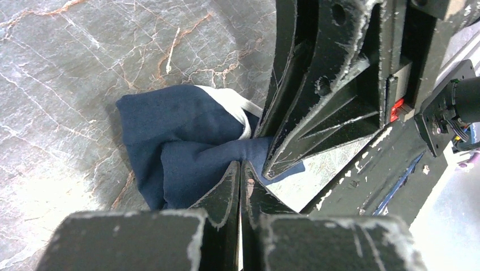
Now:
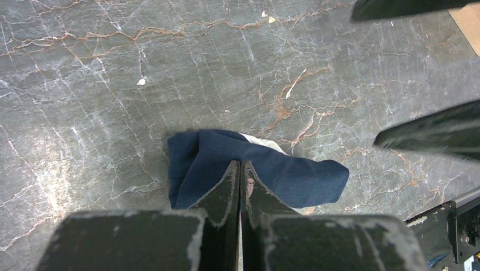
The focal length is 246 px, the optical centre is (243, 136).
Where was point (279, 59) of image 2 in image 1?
[137, 30]
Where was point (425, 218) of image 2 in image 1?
[390, 128]
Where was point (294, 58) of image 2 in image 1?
[156, 21]
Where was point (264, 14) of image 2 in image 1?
out of view
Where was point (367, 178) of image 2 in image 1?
hidden
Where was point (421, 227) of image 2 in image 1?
[389, 139]
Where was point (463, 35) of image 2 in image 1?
out of view
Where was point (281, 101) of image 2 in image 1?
[162, 79]
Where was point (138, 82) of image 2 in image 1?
out of view
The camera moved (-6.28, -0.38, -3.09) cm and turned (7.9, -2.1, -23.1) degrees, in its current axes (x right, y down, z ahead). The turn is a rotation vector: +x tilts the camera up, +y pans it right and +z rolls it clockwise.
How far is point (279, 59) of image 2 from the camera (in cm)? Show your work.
Same point in image 1: (137, 30)
Lens distortion: small
With the camera's turn undone = (137, 30) rotated by (-7.9, 2.1, 23.1) degrees = (193, 40)
Disparity in x = 193 − 279 = -86 px
Pixels from centre = 193 − 243 = -50 px
Depth = (focal length × move right − pixels from centre × move ahead) / disparity = (246 × (-6.28) − (-50) × (-3.09)) / (-86) = (-1544.88 − 154.5) / (-86) = -1699.38 / (-86) = 19.8 cm
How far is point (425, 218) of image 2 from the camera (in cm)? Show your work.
Same point in image 1: (390, 128)
Lens distortion: small
With the camera's turn undone = (390, 128) rotated by (-7.9, 2.1, 23.1) degrees = (390, 224)
Disparity in x = 390 − 425 = -35 px
Pixels from centre = 390 − 243 = 147 px
Depth = (focal length × move right − pixels from centre × move ahead) / disparity = (246 × (-6.28) − 147 × (-3.09)) / (-35) = (-1544.88 − (-454.23)) / (-35) = -1090.65 / (-35) = 31.2 cm
